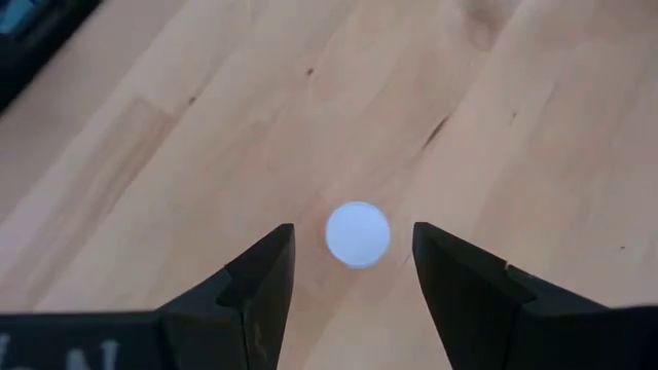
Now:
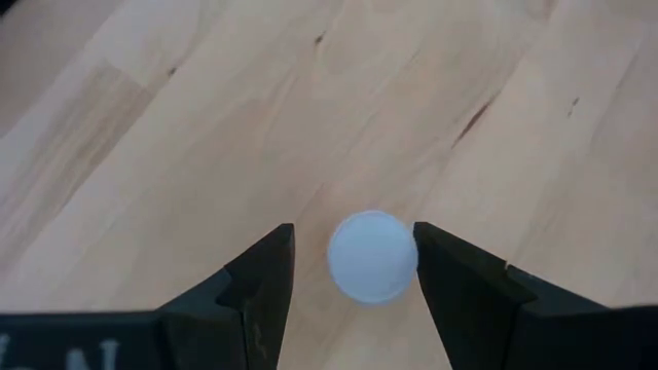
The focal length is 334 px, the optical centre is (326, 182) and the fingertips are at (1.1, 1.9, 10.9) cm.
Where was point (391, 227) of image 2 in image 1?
[372, 212]
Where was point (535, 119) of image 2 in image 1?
[483, 130]
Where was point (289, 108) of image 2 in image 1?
[288, 127]
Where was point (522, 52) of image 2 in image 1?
[472, 79]
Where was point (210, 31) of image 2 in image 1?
[222, 66]
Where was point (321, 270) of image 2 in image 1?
[320, 251]
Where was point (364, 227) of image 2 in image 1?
[353, 213]
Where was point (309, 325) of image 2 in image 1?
[311, 298]
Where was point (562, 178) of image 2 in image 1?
[506, 175]
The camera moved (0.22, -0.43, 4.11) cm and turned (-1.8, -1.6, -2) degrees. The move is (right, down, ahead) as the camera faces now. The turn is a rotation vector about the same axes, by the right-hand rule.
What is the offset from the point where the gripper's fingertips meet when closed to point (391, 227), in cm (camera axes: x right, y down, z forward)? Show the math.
Match in image 1: (372, 212)
Lens distortion: small
With the camera's turn undone = (372, 212) rotated by (1.8, 1.6, 2) degrees = (381, 203)
Shift in y = 203 − 227 = -24 px
Pixels from centre = 203 − 182 = 21 px
Depth = (focal length × move down − pixels from centre × move ahead) / shift = (334 × (-0.43) − 21 × 4.11) / (-24) = (-143.62 − 86.31) / (-24) = -229.93 / (-24) = 9.6 cm
Right of the camera = (x − centre x) × depth / focal length = (391 − 326) × 9.6 / 334 = 1.9 cm
Down from the camera = (y − centre y) × depth / focal length = (227 − 182) × 9.6 / 334 = 1.3 cm
Offset = (right, down, depth) − fingertips = (1.9, 1.3, 9.6) − (1.1, 1.9, 10.9) = (0.8, -0.6, -1.3) cm
Is that point where the fingertips would close? yes
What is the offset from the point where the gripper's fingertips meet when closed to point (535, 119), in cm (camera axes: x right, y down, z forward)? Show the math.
Match in image 1: (483, 130)
Lens distortion: small
With the camera's turn undone = (483, 130) rotated by (1.8, 1.6, 2) degrees = (497, 124)
Shift in x = 497 − 535 = -38 px
Pixels from centre = 497 − 326 = 171 px
Depth = (focal length × move right − pixels from centre × move ahead) / shift = (334 × 0.22 − 171 × 4.11) / (-38) = (73.48 − 702.81) / (-38) = -629.33 / (-38) = 16.6 cm
Right of the camera = (x − centre x) × depth / focal length = (535 − 326) × 16.6 / 334 = 10.4 cm
Down from the camera = (y − centre y) × depth / focal length = (119 − 182) × 16.6 / 334 = -3.1 cm
Offset = (right, down, depth) − fingertips = (10.4, -3.1, 16.6) − (1.1, 1.9, 10.9) = (9.3, -5.0, 5.7) cm
Is that point where the fingertips would close? no
